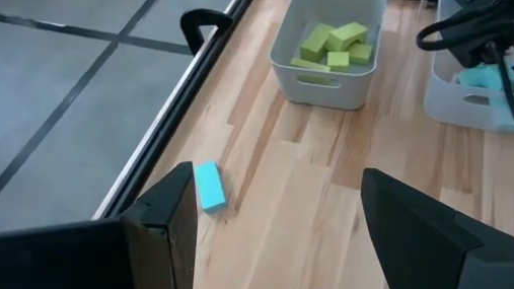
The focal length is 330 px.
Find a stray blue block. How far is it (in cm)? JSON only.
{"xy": [207, 173], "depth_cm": 41.9}
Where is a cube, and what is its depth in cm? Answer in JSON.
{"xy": [312, 47], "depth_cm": 49.6}
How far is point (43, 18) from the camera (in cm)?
229.4
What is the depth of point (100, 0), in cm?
232.4
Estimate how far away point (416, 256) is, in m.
0.075
